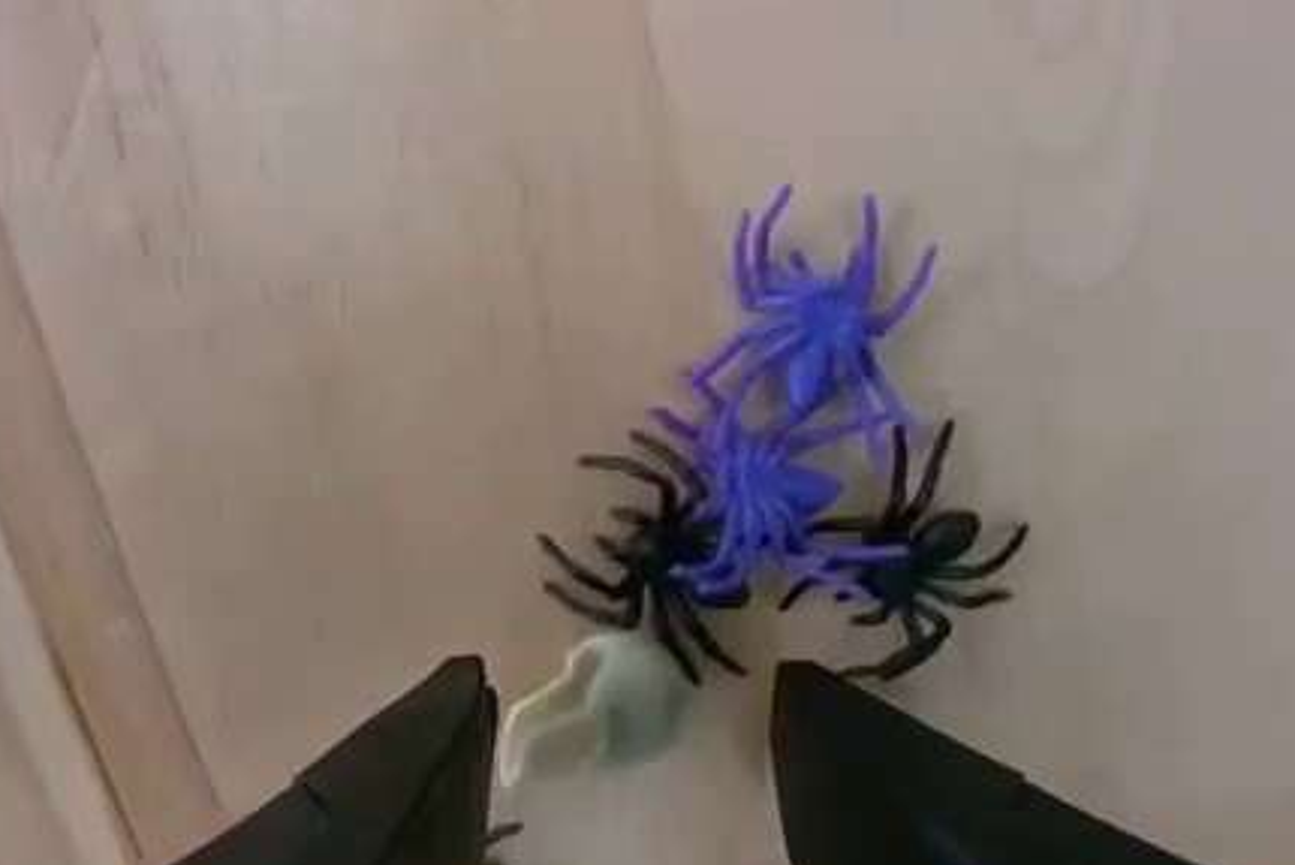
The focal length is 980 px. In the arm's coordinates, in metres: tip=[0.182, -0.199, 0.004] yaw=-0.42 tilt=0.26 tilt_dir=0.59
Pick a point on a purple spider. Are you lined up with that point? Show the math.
Purple spider: pixel (811, 336)
Going straight down, the gripper lands at: (621, 682)
Offset right in the image ~ 0.022 m
Offset up in the image ~ 0.043 m
Image right, in the arm's axes = (cos(yaw), sin(yaw)) = (cos(-0.42), sin(-0.42)) = (0.913, -0.408)
Image up, in the arm's axes = (-sin(yaw), cos(yaw)) = (0.408, 0.913)
Move = offset right * image right + offset up * image up = 0.022 * (0.913, -0.408) + 0.043 * (0.408, 0.913) = (0.038, 0.030) m
Goal = tip + move = (0.182, -0.199) + (0.038, 0.030) = (0.220, -0.169) m
Distance to move = sqrt(0.038**2 + 0.030**2) = 0.048 m
Lined up (within 0.02 m)? 0.048 >= 0.02, so no
